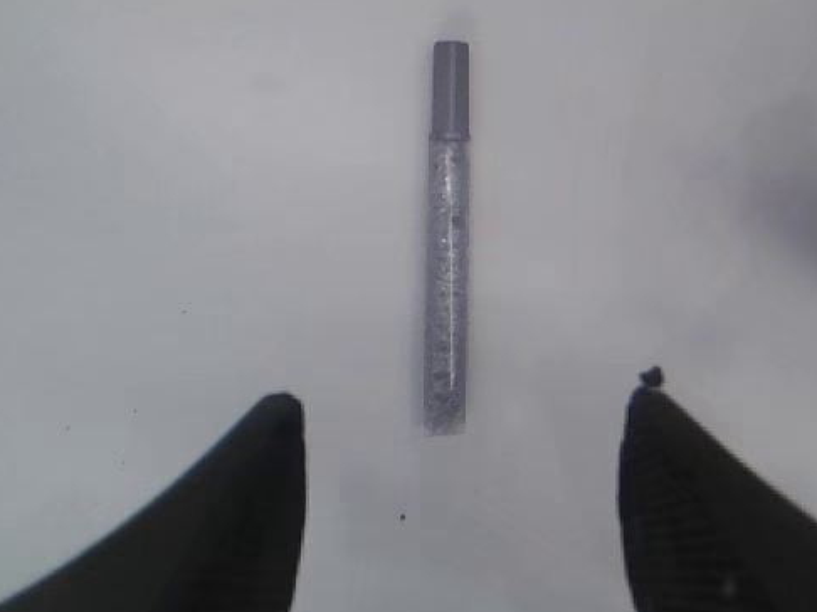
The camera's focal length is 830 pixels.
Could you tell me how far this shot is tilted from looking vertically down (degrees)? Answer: about 7°
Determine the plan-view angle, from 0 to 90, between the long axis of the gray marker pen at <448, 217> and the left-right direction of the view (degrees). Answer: about 89°
